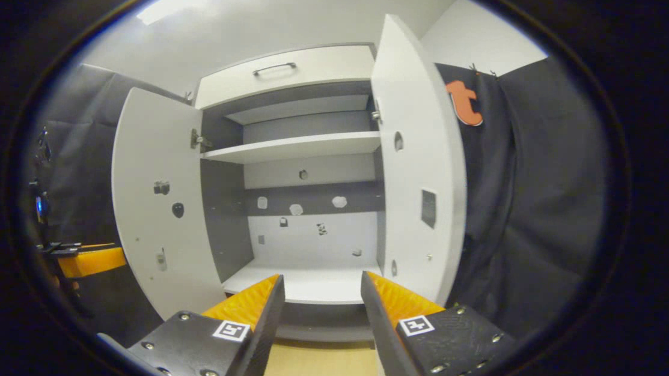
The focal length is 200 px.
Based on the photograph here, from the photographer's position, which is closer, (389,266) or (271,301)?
(271,301)

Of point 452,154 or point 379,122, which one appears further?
point 379,122

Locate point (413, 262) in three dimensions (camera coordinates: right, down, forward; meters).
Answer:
(0.107, 0.111, 0.224)

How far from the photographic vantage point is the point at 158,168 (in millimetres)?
254

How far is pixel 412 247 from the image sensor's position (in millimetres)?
232

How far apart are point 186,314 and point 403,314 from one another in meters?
0.11

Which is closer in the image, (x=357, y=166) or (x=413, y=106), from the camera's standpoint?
(x=413, y=106)

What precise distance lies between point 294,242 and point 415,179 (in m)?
0.62

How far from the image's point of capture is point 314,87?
410mm

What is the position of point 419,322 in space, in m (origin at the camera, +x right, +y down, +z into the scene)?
(0.041, 0.069, 0.061)

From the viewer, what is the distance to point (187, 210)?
33.7 cm

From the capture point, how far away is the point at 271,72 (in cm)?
38.5

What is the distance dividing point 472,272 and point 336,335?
0.75 metres

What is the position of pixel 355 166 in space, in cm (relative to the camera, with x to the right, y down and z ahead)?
(7.7, -8.8, 69.6)

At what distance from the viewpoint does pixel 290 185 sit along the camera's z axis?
0.70 metres

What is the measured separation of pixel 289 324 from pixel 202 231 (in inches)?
22.18

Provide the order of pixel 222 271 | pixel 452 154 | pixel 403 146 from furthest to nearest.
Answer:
pixel 222 271, pixel 403 146, pixel 452 154

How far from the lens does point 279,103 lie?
0.51 metres

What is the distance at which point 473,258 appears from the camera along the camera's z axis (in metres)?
0.71

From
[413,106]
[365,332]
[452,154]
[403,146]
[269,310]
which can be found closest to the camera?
[269,310]

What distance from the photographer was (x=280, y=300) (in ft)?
0.37

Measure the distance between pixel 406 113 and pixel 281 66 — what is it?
36.6 cm

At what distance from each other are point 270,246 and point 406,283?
0.62 metres
